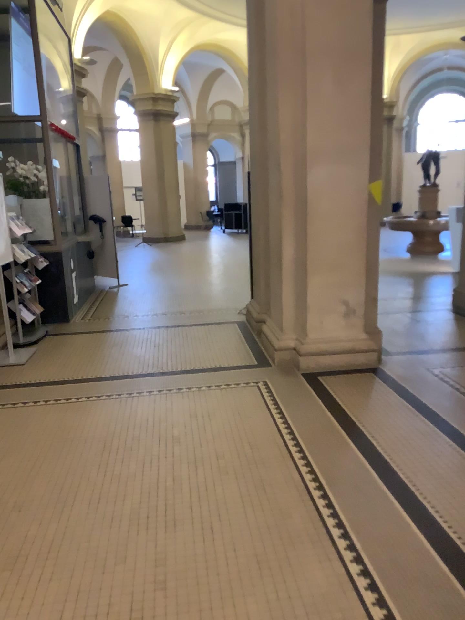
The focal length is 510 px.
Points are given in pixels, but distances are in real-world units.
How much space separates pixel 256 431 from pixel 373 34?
10.3ft

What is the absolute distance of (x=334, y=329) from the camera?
14.7ft

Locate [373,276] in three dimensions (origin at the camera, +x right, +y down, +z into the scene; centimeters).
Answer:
(124, -24, 450)

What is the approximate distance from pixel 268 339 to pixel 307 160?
1.70m

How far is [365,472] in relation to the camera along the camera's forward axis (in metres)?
2.85

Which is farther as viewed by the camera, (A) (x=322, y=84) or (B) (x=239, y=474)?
(A) (x=322, y=84)

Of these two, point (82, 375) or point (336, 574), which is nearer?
point (336, 574)

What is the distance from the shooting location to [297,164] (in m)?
4.24

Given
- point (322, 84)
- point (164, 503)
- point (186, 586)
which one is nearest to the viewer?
point (186, 586)

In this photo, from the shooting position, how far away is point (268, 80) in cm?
428

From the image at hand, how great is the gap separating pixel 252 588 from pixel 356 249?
2.99 meters

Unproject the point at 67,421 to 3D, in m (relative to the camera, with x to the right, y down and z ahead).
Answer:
(-1.16, 0.84, 3.63)

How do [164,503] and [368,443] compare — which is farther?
[368,443]

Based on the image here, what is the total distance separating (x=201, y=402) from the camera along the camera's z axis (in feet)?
12.8

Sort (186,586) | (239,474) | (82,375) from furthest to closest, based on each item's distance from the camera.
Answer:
1. (82,375)
2. (239,474)
3. (186,586)

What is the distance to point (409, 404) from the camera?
3.68 m

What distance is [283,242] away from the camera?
462cm

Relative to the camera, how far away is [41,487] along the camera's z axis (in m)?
2.82

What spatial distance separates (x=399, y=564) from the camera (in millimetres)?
2135

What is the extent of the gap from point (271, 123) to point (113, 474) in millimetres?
3084

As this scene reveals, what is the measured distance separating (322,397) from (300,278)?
1061mm

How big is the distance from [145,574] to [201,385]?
2.15 meters

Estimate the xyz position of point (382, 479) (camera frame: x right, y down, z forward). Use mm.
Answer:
(817, 954, 2768)
